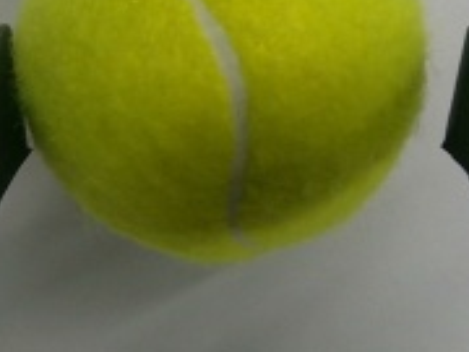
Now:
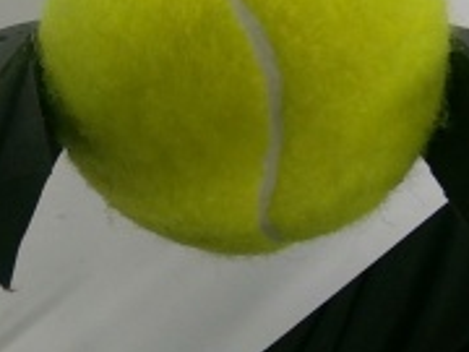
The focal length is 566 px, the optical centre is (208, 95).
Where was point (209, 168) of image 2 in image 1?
moved
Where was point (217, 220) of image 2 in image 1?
moved
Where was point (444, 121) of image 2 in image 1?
on the gripper
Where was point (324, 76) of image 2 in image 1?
moved
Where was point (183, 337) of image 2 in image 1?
out of view
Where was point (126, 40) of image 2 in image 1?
moved
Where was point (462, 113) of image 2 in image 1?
on the gripper
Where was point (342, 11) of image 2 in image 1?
moved
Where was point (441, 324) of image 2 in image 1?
out of view
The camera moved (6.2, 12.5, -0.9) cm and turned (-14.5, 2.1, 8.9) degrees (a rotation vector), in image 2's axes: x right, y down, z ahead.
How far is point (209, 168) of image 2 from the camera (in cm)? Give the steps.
Match in image 1: it moved, so can't triangulate
Depth ~ 8.8 cm
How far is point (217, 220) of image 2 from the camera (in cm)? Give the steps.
Match in image 1: it moved, so can't triangulate
Depth ~ 9.2 cm
